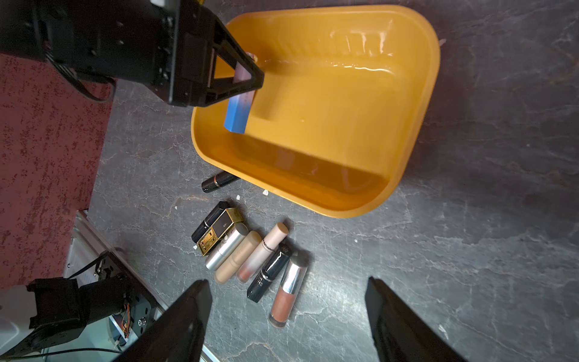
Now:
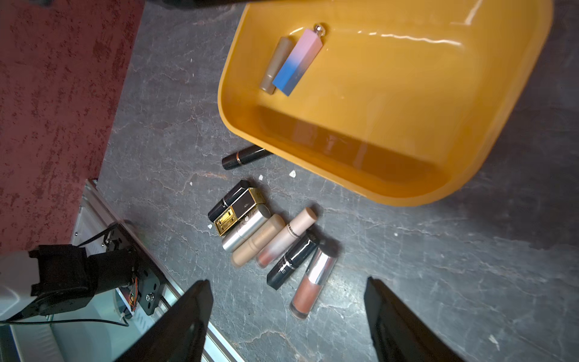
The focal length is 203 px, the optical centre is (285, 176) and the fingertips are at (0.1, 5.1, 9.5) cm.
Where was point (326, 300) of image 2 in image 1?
[301, 308]
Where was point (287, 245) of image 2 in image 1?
[263, 259]
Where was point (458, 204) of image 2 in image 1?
[404, 209]
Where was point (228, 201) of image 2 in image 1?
[209, 222]
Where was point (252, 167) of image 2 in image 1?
[230, 189]
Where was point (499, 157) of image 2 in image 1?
[432, 166]
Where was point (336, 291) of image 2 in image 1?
[309, 298]
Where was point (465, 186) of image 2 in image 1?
[407, 192]
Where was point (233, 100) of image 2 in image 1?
[206, 130]
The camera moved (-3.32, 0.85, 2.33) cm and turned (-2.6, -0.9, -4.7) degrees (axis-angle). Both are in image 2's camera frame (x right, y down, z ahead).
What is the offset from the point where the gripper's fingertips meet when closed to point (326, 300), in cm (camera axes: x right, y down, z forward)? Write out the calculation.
Same point in image 1: (301, 308)
Lens distortion: small
Without the rotation = (301, 308) rotated by (2.6, 0.9, 4.7) degrees = (294, 296)
Disparity in x = 294 - 326 = -32 px
Pixels from centre = 294 - 285 = 9 px
Depth = (focal length × move right - pixels from centre × move ahead) / disparity = (203 × (-3.32) - 9 × 2.33) / (-32) = (-673.96 - 20.97) / (-32) = -694.93 / (-32) = 21.7 cm
Right of the camera ≈ 4.3 cm
Down from the camera ≈ 12.4 cm
From the fingertips = (right, down, depth) - fingertips = (4.3, 12.4, 21.7) - (0.1, 5.1, 9.5) = (4.2, 7.3, 12.2) cm
Between the fingers? no
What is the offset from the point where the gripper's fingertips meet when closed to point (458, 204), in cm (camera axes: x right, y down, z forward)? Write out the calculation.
Same point in image 1: (404, 209)
Lens distortion: small
Without the rotation = (404, 209) rotated by (2.6, 0.9, 4.7) degrees = (405, 210)
Disparity in x = 405 - 458 = -53 px
Pixels from centre = 405 - 285 = 120 px
Depth = (focal length × move right - pixels from centre × move ahead) / disparity = (203 × (-3.32) - 120 × 2.33) / (-53) = (-673.96 - 279.6) / (-53) = -953.56 / (-53) = 18.0 cm
Right of the camera ≈ 15.4 cm
Down from the camera ≈ 2.3 cm
From the fingertips = (right, down, depth) - fingertips = (15.4, 2.3, 18.0) - (0.1, 5.1, 9.5) = (15.3, -2.8, 8.5) cm
Between the fingers? no
